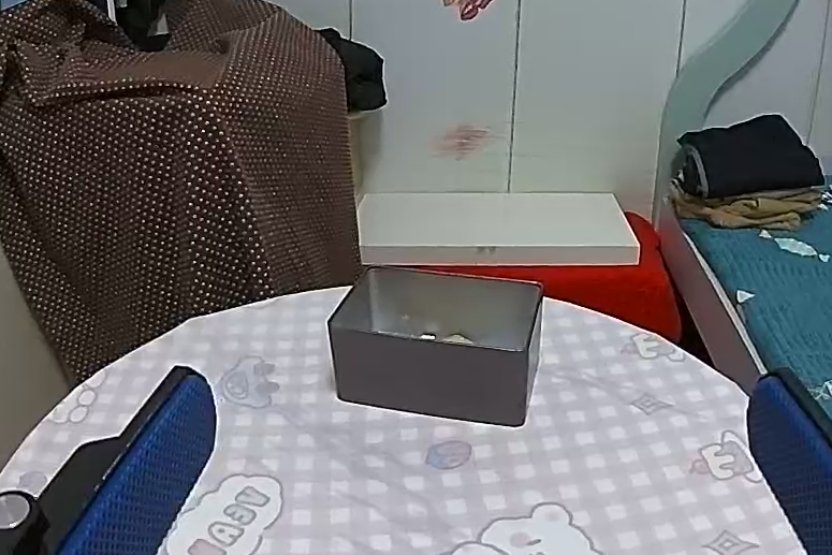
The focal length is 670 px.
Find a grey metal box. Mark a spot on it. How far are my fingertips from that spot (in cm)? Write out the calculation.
Where the fingertips would meet: pixel (484, 371), depth ≈ 12.9 cm
Grey metal box: pixel (393, 353), depth ≈ 44.7 cm
Forward = object depth − fingertip depth = 44.7 − 12.9 = 31.8 cm
Right of the fingertips ≈ -6.0 cm
Down from the fingertips ≈ 7.7 cm
Straight-line distance = √(forward² + right² + down²) = √(31.8² + (-6.0)² + 7.7²) = 33.3 cm
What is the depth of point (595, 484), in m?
0.398
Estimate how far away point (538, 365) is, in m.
0.519
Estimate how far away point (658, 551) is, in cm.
34.2
